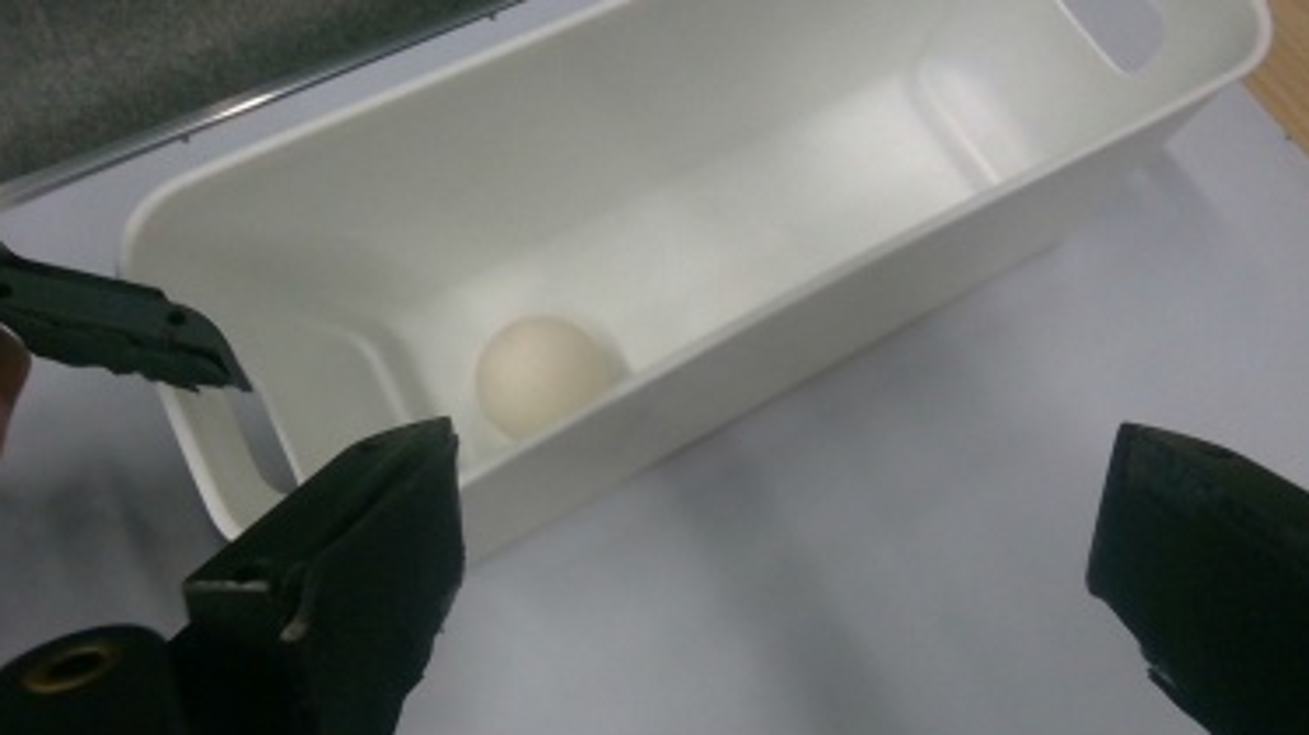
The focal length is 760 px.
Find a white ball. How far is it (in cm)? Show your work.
Pixel: (547, 369)
Endpoints: (492, 422), (584, 331)
Span in pixels = sqrt((584 - 492)^2 + (422 - 331)^2) = 129 px
True span ≈ 3.9 cm
Depth = focal length * true span / span in pixels = 760 * 3.9 / 129 = 23.0 cm
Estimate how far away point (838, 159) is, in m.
0.284
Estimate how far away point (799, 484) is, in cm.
25.2
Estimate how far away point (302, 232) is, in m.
0.203
